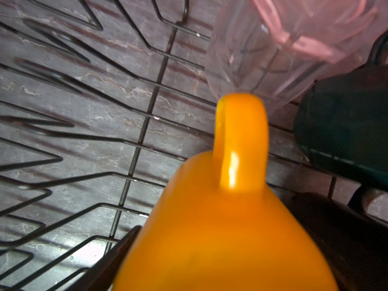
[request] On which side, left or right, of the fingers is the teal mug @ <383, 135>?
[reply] Looks like right.
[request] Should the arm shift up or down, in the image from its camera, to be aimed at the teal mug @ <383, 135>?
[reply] The answer is up.
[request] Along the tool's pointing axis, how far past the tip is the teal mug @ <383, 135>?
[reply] Looks like 0.9 centimeters.
